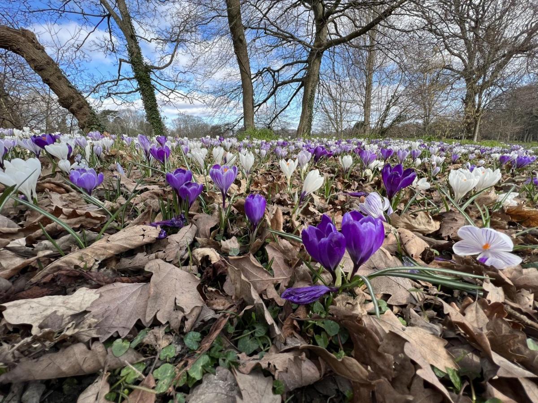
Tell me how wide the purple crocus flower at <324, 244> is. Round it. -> 3 centimetres
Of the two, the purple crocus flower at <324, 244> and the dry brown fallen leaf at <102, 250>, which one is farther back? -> The dry brown fallen leaf
